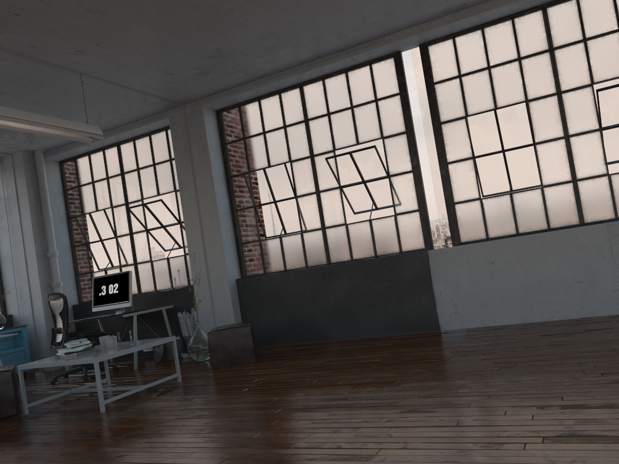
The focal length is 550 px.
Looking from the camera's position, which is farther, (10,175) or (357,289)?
(10,175)

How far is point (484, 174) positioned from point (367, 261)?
1.61 metres

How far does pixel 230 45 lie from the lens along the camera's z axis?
561 centimetres

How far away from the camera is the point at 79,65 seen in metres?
5.50

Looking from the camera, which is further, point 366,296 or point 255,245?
point 255,245

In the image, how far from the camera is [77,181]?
27.9 ft

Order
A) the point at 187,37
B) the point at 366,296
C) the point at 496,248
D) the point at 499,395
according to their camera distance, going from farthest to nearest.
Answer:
the point at 366,296 > the point at 496,248 > the point at 187,37 > the point at 499,395

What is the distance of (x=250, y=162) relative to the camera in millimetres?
7155

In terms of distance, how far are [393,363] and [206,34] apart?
351cm

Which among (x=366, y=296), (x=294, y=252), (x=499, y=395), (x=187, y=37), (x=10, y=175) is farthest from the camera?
(x=10, y=175)

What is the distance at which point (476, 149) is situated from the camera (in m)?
5.88

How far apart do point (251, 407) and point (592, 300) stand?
11.6 feet

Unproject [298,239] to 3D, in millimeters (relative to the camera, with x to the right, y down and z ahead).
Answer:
(-143, 94, 6861)

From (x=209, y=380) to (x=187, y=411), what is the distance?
3.70 feet

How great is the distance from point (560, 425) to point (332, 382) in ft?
6.39

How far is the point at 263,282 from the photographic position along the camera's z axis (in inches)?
272

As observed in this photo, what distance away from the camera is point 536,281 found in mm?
5525

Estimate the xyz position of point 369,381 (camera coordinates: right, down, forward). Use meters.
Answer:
(0.45, 1.11, 4.02)

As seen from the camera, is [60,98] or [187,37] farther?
[60,98]

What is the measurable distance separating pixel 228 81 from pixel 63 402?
3.97 meters

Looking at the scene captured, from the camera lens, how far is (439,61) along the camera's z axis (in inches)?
239

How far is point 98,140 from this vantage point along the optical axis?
7.88 meters

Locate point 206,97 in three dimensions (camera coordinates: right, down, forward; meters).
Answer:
(-1.31, -1.73, 7.04)
